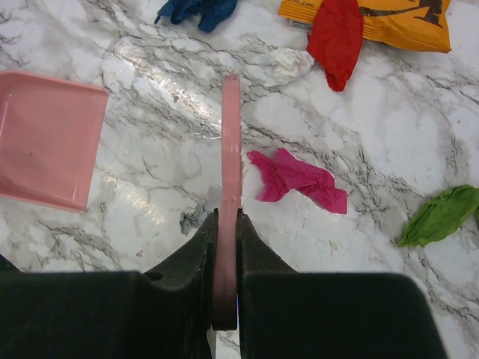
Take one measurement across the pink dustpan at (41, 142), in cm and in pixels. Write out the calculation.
Actual span ≈ 14.7 cm
Endpoints: (30, 201), (55, 78)
Apparent span = √((55 - 30)² + (201 - 78)²) = 126 px
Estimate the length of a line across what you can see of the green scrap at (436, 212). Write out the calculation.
Actual span ≈ 4.2 cm
Endpoints: (431, 199), (446, 235)
Apparent span = √((446 - 431)² + (235 - 199)²) = 39 px
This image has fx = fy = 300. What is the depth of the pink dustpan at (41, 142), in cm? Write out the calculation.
Depth = focal length × actual span / apparent span = 300 × 14.7 / 126 = 35.0 cm
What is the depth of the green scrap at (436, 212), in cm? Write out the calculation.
Depth = focal length × actual span / apparent span = 300 × 4.2 / 39 = 32.3 cm
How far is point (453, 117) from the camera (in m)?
0.322
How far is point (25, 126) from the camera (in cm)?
34.1
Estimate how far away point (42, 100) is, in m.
0.341
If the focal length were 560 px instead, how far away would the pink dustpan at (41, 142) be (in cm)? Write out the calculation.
Depth = focal length × actual span / apparent span = 560 × 14.7 / 126 = 65.3 cm
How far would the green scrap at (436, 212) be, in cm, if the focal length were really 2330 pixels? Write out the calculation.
Depth = focal length × actual span / apparent span = 2330 × 4.2 / 39 = 250.9 cm
